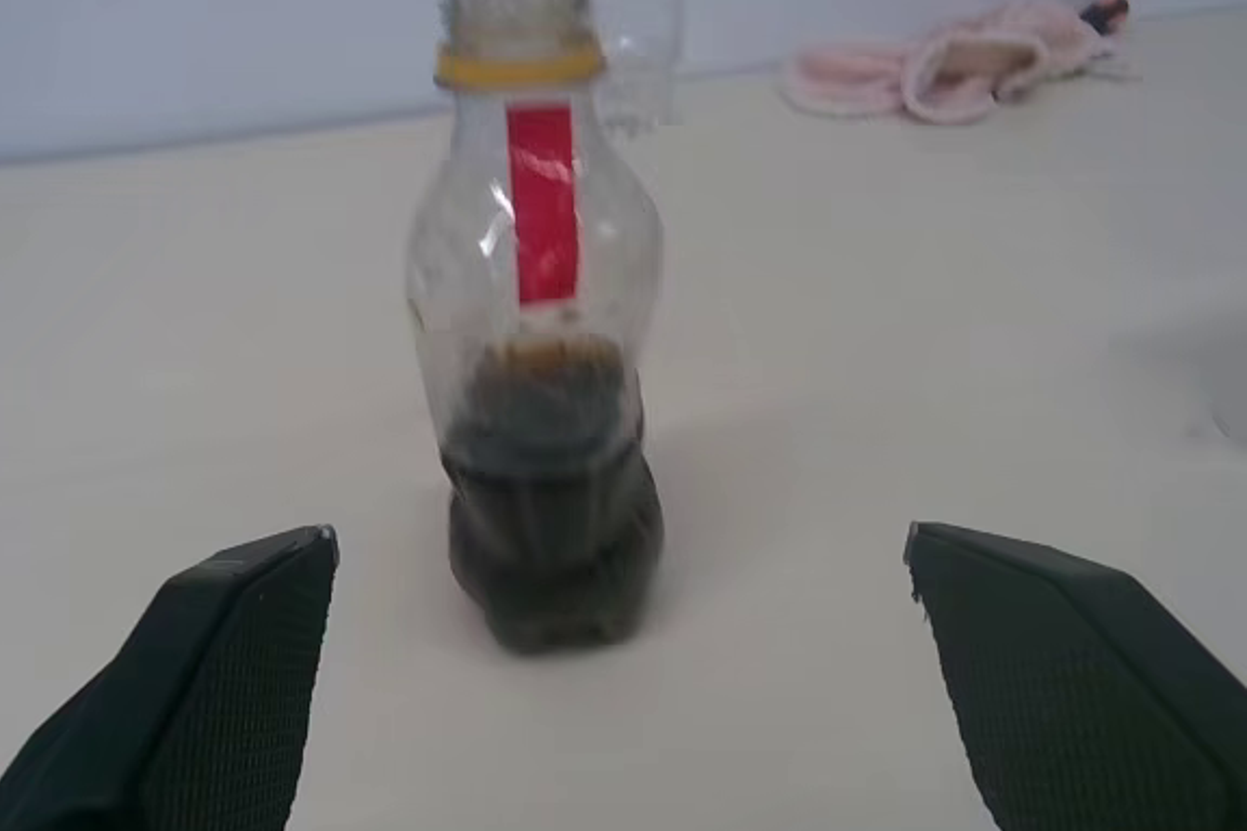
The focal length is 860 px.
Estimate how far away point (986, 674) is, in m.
0.086
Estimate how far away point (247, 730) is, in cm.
7.4
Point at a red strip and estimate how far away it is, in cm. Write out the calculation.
Pixel: (537, 130)
Edge pixels: (538, 107), (548, 302)
Apparent size = sqrt((548 - 538)**2 + (302 - 107)**2) = 195 px
Real size ~ 4.1 cm
Depth = focal length * real size / apparent size = 860 * 4.1 / 195 = 18.1 cm
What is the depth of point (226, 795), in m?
0.069
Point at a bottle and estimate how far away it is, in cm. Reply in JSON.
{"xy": [533, 282], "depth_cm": 19.1}
